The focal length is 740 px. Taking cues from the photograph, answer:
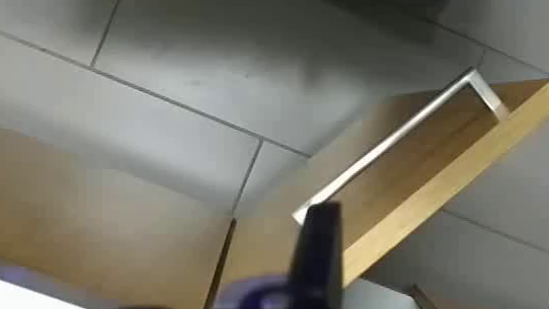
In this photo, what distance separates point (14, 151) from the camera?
1.08 m

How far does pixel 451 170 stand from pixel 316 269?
1.338ft

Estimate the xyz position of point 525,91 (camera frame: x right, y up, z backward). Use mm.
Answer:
(186, 47, -533)

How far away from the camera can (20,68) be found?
4.380 ft

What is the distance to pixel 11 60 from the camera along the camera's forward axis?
1.33 m

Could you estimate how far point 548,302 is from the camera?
1.39 m

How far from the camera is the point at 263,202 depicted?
1.25 meters

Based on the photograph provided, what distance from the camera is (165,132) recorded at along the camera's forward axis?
1344 millimetres

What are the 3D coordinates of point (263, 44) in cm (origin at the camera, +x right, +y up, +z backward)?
(-1.6, 19.6, -133.9)

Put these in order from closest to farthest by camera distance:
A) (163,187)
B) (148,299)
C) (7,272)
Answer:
(7,272), (148,299), (163,187)

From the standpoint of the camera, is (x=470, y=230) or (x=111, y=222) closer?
(x=111, y=222)

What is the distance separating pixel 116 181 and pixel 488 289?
2.335 ft

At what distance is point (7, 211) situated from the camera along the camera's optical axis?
73.4 cm

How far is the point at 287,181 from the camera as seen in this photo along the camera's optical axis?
130.6cm

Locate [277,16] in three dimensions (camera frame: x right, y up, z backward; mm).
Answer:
(7, 246, -1338)

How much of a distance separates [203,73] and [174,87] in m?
0.05

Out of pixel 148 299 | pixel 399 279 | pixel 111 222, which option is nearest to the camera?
pixel 148 299

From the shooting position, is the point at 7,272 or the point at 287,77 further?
the point at 287,77

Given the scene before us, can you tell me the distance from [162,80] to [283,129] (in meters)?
0.22

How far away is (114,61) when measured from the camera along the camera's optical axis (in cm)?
133.7

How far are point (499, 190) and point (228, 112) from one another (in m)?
0.53

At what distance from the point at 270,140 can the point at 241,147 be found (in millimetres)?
53

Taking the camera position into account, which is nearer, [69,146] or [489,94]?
[489,94]
